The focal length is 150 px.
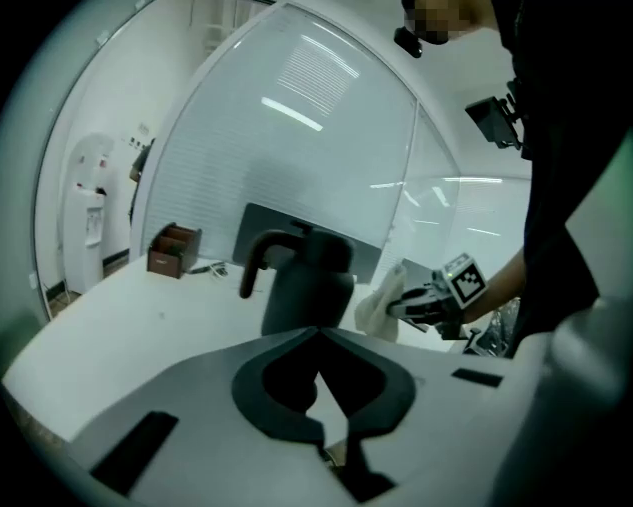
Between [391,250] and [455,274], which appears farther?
[391,250]

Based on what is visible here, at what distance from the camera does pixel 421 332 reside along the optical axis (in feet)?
1.486

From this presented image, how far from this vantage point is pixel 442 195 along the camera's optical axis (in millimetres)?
1246

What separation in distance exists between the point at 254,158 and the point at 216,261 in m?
0.429

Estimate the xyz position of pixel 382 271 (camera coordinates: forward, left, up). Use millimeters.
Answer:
(1011, -466, -127)

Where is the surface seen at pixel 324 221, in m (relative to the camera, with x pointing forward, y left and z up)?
(0.716, -0.038, 0.155)

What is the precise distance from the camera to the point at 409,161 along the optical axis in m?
0.900

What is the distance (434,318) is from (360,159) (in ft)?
2.629

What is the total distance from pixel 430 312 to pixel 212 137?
81.9 centimetres

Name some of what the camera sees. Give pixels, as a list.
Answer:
- kettle (307, 287)

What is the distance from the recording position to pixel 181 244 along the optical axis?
326mm

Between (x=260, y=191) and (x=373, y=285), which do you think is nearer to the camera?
(x=260, y=191)

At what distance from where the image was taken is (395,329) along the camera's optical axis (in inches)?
11.47

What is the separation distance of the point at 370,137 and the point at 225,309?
1028mm

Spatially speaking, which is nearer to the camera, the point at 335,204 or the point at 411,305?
the point at 411,305

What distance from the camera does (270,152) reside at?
20.81 inches

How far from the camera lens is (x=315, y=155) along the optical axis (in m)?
0.611

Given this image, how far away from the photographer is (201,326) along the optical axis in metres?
0.219
